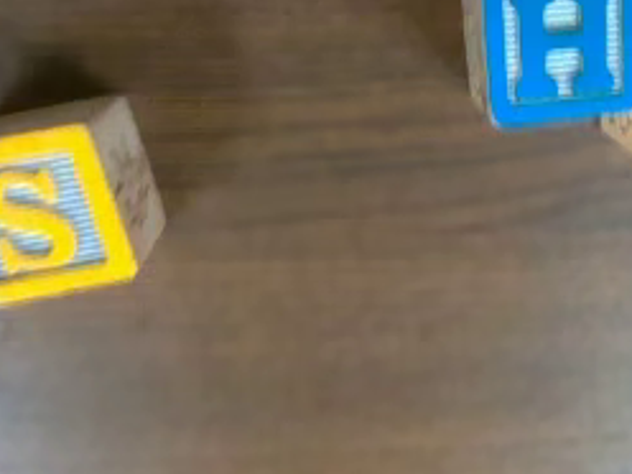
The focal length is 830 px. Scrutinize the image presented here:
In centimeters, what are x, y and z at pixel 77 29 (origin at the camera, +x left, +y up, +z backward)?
(4.7, 4.2, -18.7)

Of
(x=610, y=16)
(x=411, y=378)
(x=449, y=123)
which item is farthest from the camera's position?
(x=411, y=378)

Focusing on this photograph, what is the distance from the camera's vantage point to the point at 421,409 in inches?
8.43

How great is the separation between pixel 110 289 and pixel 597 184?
0.117 metres

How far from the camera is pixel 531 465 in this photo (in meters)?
0.219

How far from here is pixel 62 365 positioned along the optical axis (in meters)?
0.212

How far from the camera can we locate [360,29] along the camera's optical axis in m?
0.184

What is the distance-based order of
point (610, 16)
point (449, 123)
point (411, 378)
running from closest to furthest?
point (610, 16)
point (449, 123)
point (411, 378)

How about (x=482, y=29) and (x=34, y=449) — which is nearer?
(x=482, y=29)

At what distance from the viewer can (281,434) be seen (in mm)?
217

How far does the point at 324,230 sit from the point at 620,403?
0.093 m

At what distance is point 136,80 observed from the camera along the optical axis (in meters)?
0.189

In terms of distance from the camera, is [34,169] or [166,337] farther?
[166,337]

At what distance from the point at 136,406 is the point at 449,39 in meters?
0.117

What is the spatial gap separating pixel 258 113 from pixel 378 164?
0.028m

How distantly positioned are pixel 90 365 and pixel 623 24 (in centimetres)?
14.5

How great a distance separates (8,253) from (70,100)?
0.039 meters

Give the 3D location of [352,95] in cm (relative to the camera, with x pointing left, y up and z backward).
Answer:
(-0.9, 3.1, -18.9)

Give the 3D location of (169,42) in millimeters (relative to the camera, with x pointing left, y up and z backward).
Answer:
(29, 40, -187)

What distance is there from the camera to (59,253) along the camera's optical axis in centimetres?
17.0

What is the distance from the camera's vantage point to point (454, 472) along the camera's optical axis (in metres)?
0.221

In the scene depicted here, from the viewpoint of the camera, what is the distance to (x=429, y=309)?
205mm

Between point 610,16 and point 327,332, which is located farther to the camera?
point 327,332
